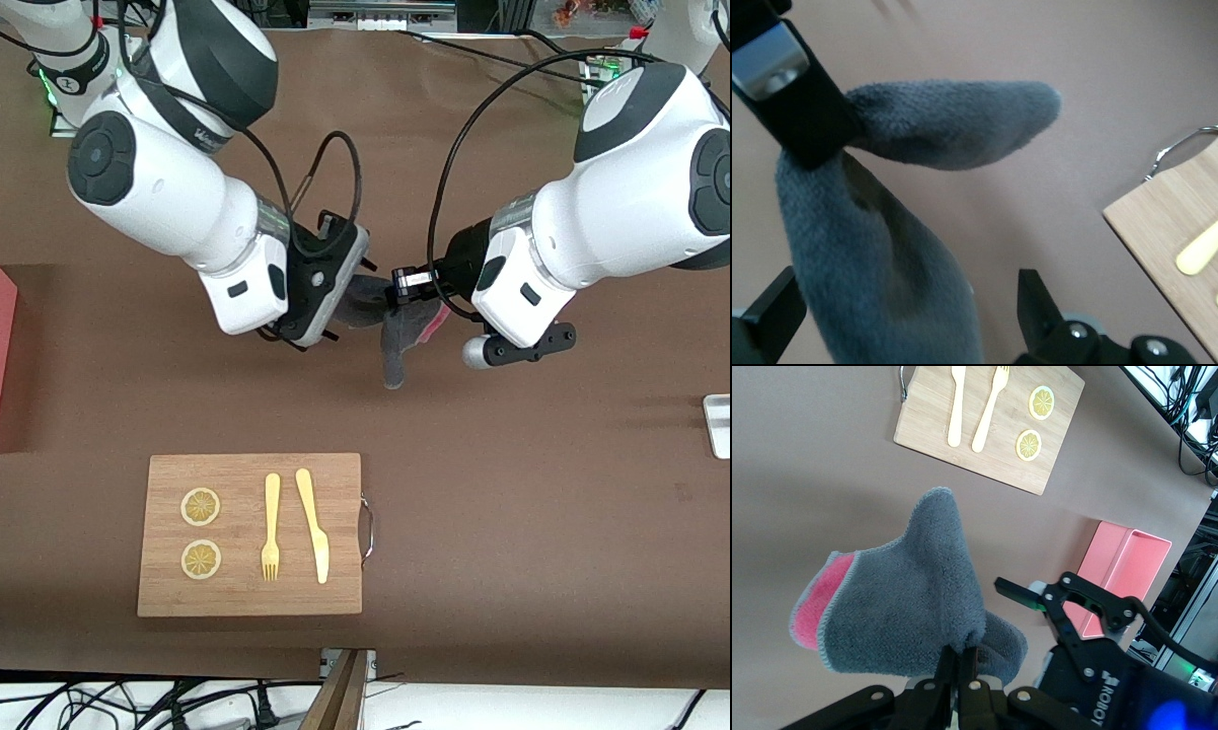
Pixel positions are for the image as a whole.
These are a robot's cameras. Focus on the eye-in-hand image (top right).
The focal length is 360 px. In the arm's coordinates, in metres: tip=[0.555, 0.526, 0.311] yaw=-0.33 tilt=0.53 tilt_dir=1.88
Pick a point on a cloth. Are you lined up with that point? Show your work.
Cloth: at (882, 274)
Going straight down, the gripper lands at: (915, 275)
Gap right in the picture ≈ 0.005 m, after correcting for the viewing angle (in raw pixels, the point is left of the landing spot)
Gap up in the picture ≈ 0.003 m
Picture right, in the arm's axes = (cos(yaw), sin(yaw)) = (cos(-0.33), sin(-0.33)) = (0.946, -0.324)
Picture up, in the arm's axes = (-sin(yaw), cos(yaw)) = (0.324, 0.946)
Move = gap right · picture right + gap up · picture up = 0.005 · (0.946, -0.324) + 0.003 · (0.324, 0.946) = (0.006, 0.001) m
Goal = tip + move = (0.555, 0.526) + (0.006, 0.001) = (0.561, 0.527) m
Distance to move = √(0.006² + 0.001²) = 0.006 m
Lined up (within 0.02 m)? 0.006 < 0.02, so yes
